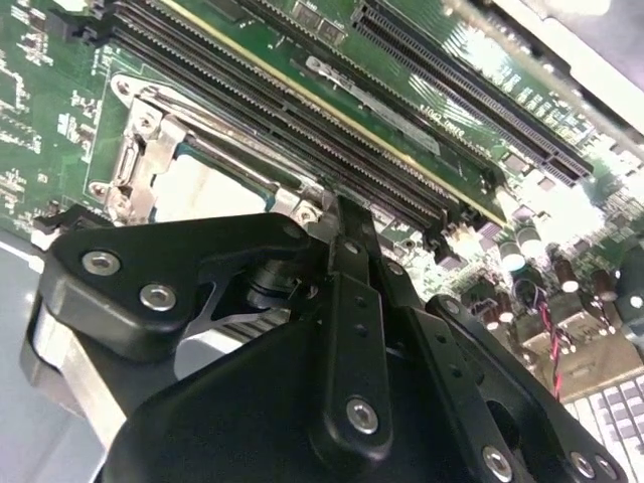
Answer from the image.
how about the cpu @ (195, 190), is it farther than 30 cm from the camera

no

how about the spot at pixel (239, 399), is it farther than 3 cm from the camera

yes

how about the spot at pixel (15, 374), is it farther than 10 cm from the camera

yes

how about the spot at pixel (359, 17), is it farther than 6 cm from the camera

yes

